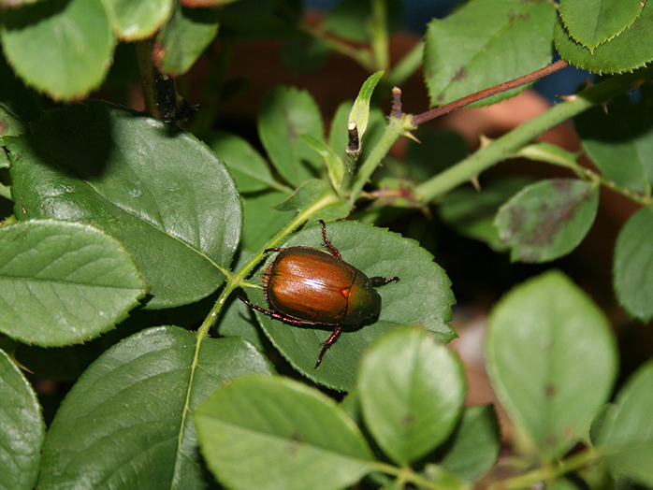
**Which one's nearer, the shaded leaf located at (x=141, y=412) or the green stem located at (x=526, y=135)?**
the shaded leaf

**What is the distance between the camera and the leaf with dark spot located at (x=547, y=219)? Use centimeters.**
11.4 cm

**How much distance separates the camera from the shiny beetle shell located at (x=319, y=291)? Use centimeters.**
9.8 cm

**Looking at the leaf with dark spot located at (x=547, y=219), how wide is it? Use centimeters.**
1.2 cm

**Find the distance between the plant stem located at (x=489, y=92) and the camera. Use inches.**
3.4 in

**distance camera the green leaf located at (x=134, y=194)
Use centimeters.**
8.6 cm

